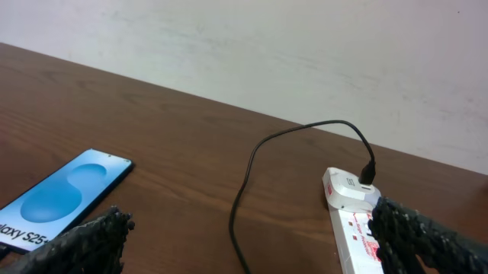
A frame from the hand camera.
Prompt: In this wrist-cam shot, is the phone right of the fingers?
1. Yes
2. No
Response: 2.

